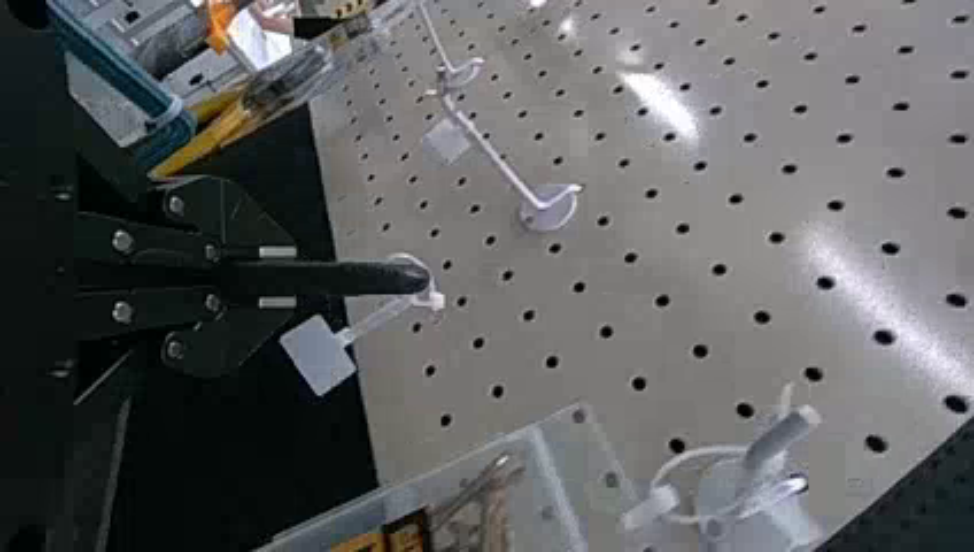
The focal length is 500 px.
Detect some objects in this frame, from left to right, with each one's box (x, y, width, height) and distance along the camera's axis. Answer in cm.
1. blue hose: [48, 0, 147, 172]; 23.2 cm
2. yellow tool: [152, 44, 179, 133]; 34.3 cm
3. clear plastic bin: [262, 405, 374, 147]; 20.5 cm
4. white plastic stand: [418, 0, 165, 232]; 28.1 cm

